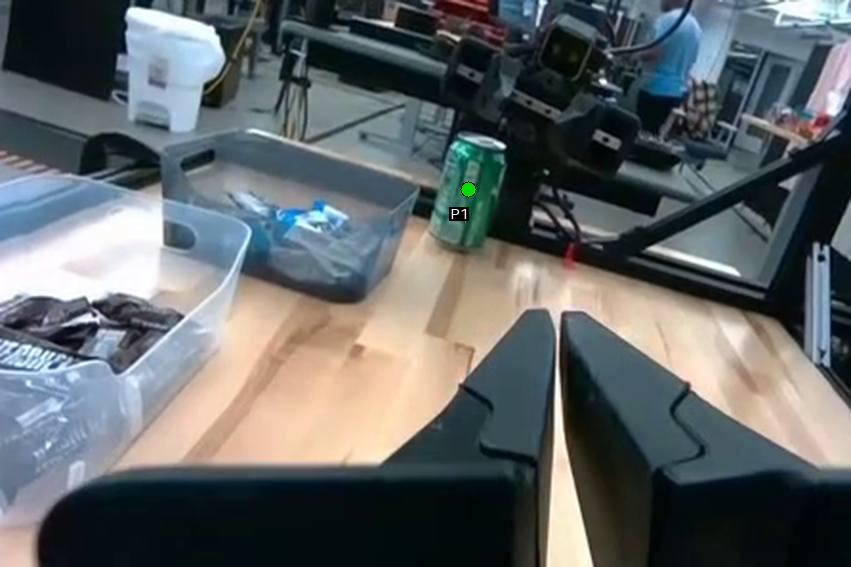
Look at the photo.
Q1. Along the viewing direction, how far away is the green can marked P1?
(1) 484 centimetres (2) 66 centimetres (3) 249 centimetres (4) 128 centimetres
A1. (2) 66 centimetres

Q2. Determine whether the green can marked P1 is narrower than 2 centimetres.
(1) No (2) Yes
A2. (1) No

